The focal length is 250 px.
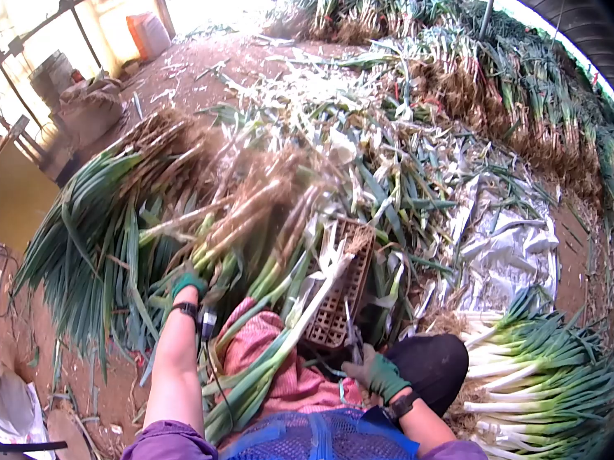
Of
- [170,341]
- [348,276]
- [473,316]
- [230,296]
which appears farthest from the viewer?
[473,316]

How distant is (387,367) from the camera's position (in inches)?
18.15

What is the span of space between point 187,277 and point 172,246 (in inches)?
9.40

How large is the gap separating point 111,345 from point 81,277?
263mm

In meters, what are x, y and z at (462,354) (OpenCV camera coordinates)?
(0.343, 0.264, 0.424)

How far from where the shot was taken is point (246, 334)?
54.0 centimetres

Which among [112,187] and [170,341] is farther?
[112,187]

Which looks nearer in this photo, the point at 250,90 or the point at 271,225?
the point at 271,225

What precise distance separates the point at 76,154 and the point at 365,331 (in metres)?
2.206

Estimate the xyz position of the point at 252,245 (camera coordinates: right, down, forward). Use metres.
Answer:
(-0.150, 0.042, 0.688)

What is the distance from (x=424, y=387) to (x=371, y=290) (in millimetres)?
498

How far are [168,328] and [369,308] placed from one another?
0.656 meters

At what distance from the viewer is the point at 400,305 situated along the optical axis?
88.2cm

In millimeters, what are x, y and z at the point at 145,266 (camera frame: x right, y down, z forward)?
(-511, 117, 684)

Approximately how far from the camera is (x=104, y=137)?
1319 millimetres

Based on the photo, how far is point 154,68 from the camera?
5.634ft

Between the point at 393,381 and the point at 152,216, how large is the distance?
80.9cm

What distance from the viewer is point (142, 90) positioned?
156.9 centimetres

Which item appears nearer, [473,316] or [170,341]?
[170,341]

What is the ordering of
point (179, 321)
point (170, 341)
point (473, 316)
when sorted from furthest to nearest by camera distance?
point (473, 316) > point (179, 321) > point (170, 341)

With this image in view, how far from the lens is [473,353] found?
2.229 ft

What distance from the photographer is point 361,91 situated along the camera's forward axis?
1334mm

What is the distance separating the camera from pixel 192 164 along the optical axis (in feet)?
2.796
